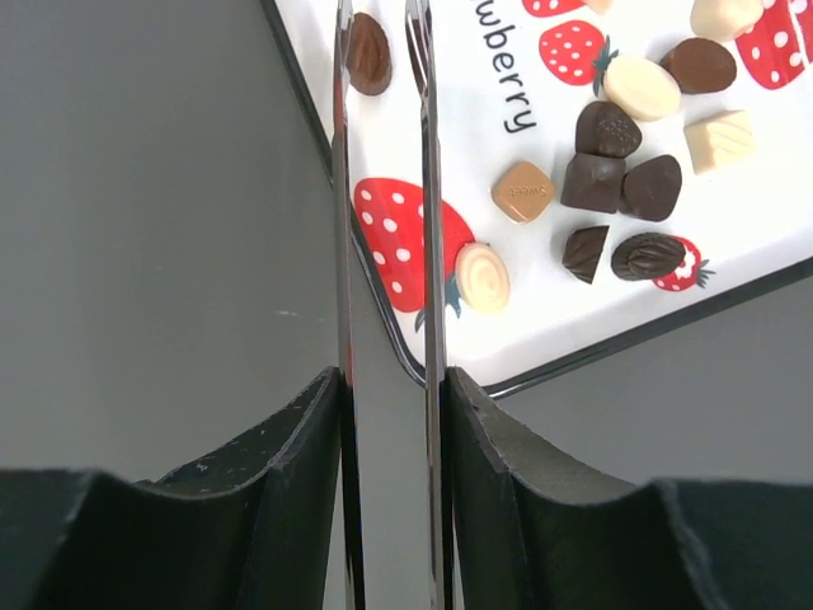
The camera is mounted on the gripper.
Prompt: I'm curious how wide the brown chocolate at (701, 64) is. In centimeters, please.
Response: 2.8 centimeters.

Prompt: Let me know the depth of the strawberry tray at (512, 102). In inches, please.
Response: 10.0 inches.

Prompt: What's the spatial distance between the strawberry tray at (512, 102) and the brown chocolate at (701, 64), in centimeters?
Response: 9.3 centimeters.

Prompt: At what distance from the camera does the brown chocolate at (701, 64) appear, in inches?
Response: 9.6 inches.

